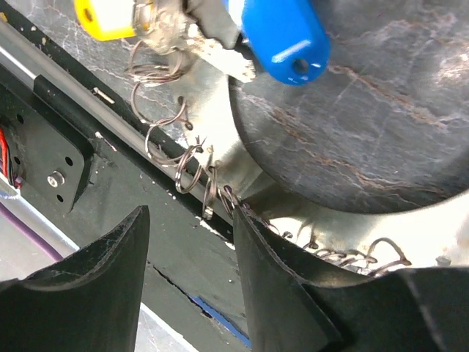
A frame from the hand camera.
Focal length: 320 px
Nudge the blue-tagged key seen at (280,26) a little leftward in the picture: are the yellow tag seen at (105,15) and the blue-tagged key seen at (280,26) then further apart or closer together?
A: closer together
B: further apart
A
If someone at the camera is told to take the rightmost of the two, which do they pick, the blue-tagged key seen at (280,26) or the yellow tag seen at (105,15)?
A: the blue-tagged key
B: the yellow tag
A
